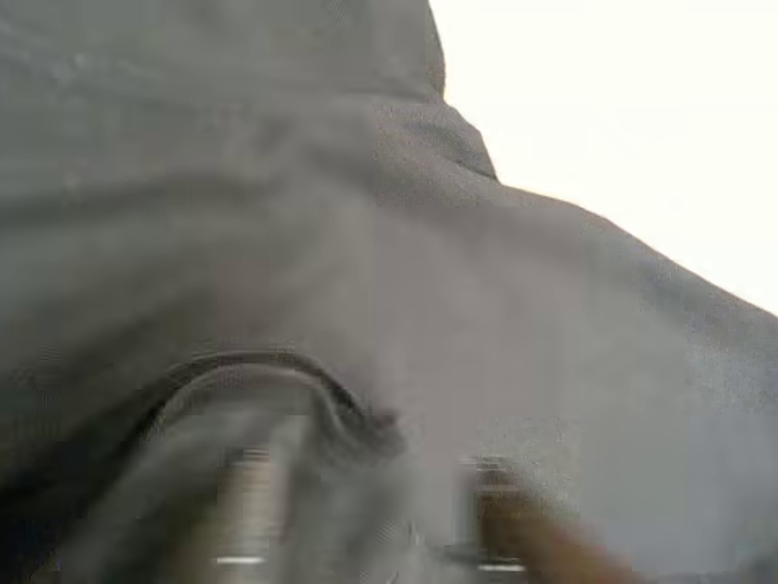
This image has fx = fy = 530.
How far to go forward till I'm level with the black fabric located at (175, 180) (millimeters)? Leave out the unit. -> 94
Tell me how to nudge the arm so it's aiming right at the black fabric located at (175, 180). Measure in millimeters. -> 63 to the left and 31 up
